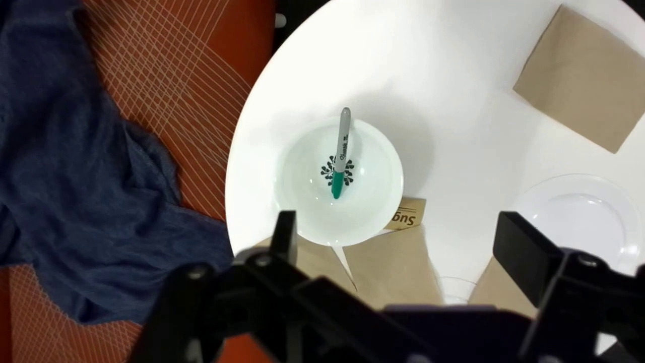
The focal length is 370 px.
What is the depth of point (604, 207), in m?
0.472
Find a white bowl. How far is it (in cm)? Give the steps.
Pixel: (339, 222)
Endpoints: (302, 134), (378, 231)
Span in the image = sqrt((378 - 302)**2 + (231 - 134)**2) = 123 px
Actual span ~ 14.0 cm
Distance = focal length * actual span / span in the image = 370 * 14.0 / 123 = 42.1 cm
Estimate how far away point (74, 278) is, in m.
0.746
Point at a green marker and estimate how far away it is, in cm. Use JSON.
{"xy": [345, 115], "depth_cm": 37.9}
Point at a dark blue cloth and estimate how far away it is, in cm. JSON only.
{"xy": [97, 225], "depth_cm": 71.4}
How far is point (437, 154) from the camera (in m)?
0.465
